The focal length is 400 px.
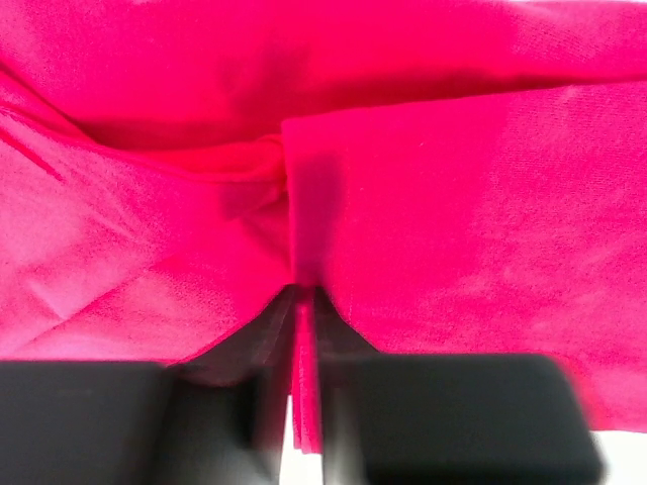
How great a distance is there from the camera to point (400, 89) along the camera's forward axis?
112 millimetres

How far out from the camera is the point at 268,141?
0.121m

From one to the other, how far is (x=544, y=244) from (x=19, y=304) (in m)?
0.202

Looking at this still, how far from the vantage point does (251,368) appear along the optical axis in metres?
0.074

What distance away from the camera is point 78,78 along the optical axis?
0.114 m

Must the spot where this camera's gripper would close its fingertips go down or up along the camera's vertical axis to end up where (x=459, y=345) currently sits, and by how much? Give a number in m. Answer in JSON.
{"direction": "down", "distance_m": 0.024}

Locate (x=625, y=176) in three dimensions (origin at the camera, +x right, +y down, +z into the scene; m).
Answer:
(0.092, -0.022, 0.117)

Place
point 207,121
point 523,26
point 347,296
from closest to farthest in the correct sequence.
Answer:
point 523,26, point 207,121, point 347,296

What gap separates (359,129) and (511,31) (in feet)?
0.151

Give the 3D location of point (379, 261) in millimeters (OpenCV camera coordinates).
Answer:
(21, 4, 139)

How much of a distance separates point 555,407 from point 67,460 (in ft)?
0.126

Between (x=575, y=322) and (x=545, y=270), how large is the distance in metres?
0.034

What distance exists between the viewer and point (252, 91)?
4.54 inches

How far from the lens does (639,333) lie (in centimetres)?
15.8

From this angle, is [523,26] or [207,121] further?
[207,121]

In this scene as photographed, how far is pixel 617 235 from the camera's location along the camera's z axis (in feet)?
0.429

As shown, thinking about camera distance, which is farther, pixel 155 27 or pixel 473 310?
pixel 473 310

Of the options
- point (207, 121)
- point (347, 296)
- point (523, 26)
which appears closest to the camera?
point (523, 26)

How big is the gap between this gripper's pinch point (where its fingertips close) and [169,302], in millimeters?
56

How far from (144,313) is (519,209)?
0.480 ft

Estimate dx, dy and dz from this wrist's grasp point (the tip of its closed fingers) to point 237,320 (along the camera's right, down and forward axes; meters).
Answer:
(-0.028, 0.013, 0.013)

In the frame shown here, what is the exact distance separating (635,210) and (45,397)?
156 millimetres

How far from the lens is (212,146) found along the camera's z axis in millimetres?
125

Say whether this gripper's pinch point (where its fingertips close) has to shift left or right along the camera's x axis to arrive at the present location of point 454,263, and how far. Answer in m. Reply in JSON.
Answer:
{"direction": "right", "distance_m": 0.053}

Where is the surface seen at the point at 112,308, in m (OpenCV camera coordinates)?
(-0.085, 0.024, 0.161)

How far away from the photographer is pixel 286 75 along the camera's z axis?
0.112 meters

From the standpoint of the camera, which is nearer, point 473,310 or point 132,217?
point 132,217
